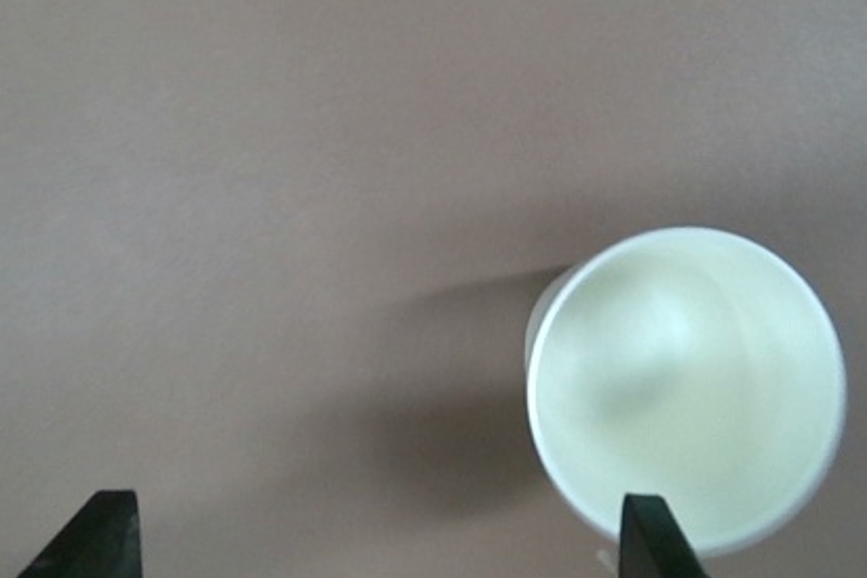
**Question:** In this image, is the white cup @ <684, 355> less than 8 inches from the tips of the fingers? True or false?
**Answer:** True

